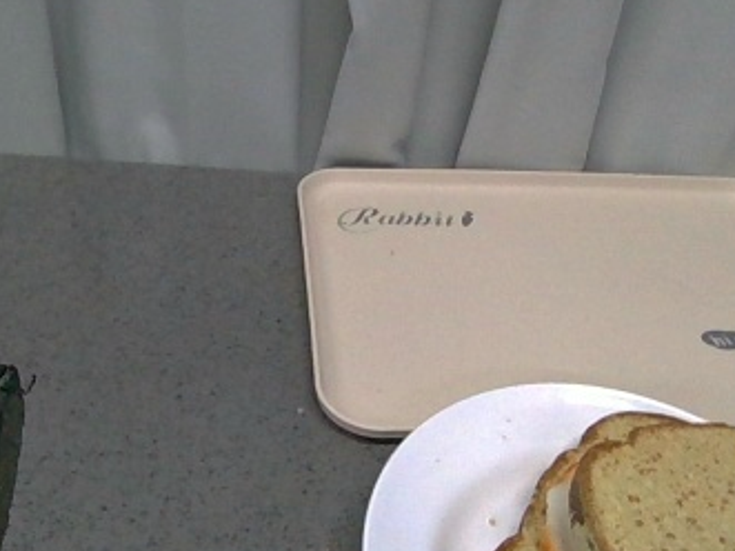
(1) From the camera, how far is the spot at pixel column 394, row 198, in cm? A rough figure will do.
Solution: 67 cm
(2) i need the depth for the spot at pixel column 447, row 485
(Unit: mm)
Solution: 419 mm
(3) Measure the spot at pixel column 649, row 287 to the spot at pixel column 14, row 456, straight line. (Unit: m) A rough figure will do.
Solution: 0.56 m
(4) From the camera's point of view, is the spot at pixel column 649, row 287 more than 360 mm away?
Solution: yes
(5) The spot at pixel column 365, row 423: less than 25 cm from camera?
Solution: no
